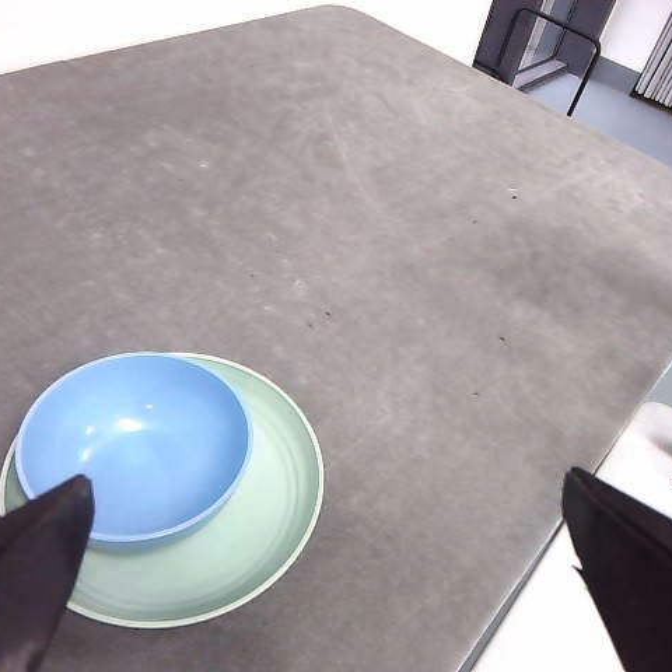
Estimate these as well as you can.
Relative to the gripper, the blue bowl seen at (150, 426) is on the left.
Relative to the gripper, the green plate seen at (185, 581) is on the left.
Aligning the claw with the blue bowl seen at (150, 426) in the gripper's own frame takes 12.9 cm left and 14.6 cm down.
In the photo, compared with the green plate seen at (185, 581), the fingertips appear higher.
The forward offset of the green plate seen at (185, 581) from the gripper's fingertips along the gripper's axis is 20.4 cm.
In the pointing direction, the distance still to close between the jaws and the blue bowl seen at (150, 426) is 29.5 cm.
